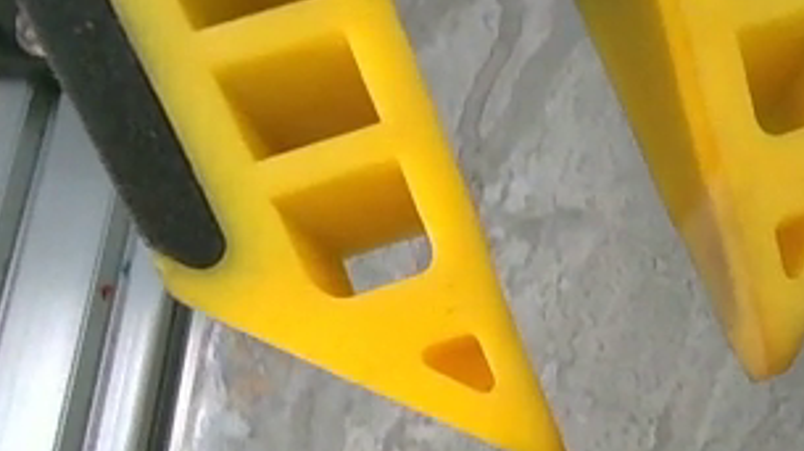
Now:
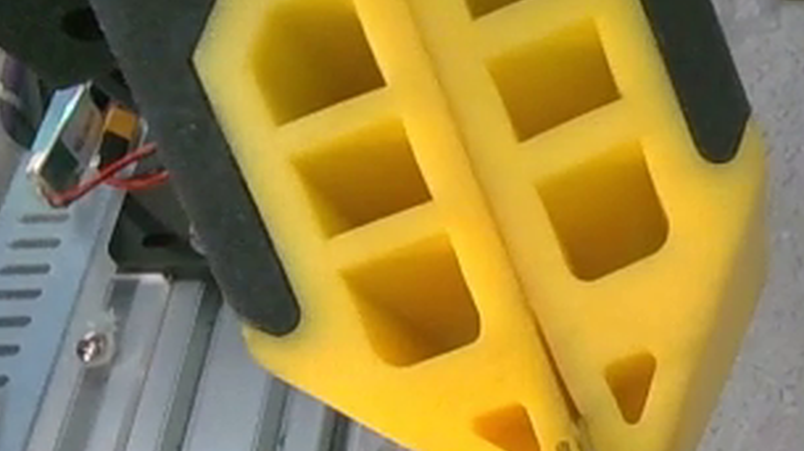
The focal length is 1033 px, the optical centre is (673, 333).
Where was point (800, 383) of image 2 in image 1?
[674, 254]
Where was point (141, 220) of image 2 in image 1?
out of view
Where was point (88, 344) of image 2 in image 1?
out of view
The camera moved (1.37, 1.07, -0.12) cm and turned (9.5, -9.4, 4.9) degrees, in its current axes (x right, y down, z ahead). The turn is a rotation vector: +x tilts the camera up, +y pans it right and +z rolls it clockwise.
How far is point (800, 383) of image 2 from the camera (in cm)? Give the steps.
In image 1: (674, 254)
Lens distortion: small
With the camera's turn undone = (674, 254) rotated by (-9.5, 9.4, -4.9) degrees = (846, 419)
Shift in x = 846 - 800 = 46 px
Pixels from centre = 846 - 673 = 173 px
Depth = (focal length * move right - pixels from centre * move ahead) / shift = (1033 * 1.37 - 173 * (-0.12)) / 46 = (1415.21 - (-20.76)) / 46 = 1435.97 / 46 = 31.2 cm
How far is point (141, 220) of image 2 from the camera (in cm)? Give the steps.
In image 1: out of view, so can't triangulate
Depth ~ 34.8 cm
